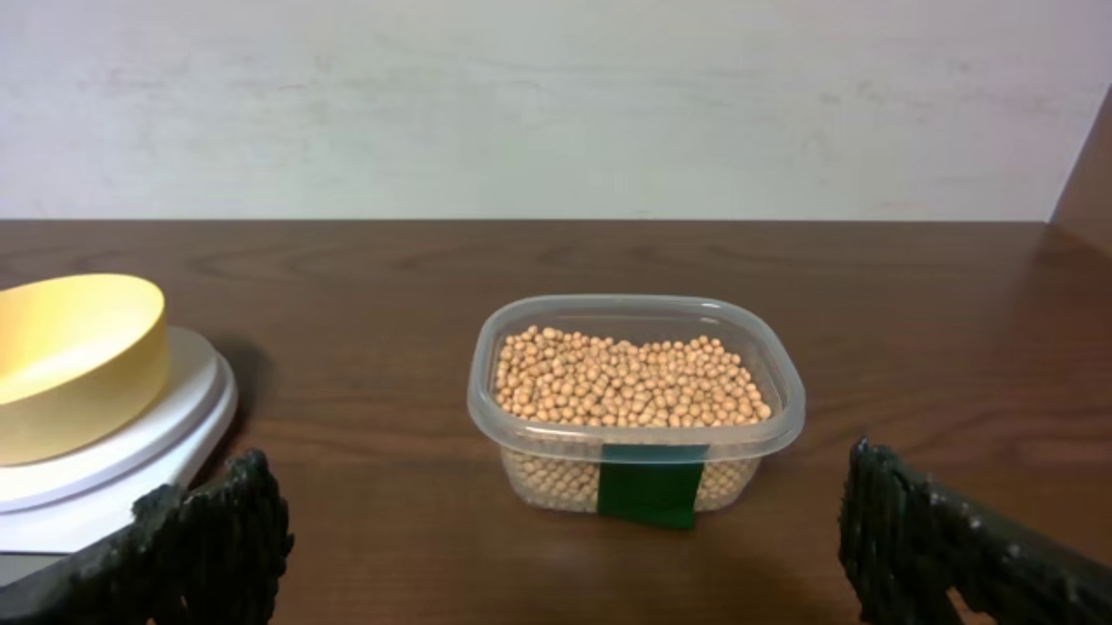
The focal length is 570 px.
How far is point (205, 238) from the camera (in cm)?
58.1
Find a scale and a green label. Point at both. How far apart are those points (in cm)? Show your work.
Scale: pixel (72, 493), depth ~ 26.4 cm
Green label: pixel (647, 492), depth ~ 26.6 cm
Difference across the image ~ 27.2 cm
Depth difference = 26.6 - 26.4 = 0.2 cm
Distance = sqrt(difference across the image**2 + depth difference**2) = sqrt(27.2**2 + 0.2**2) = 27.2 cm
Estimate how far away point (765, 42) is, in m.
0.52
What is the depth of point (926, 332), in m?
0.43
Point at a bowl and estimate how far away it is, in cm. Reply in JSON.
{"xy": [82, 322], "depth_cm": 33.0}
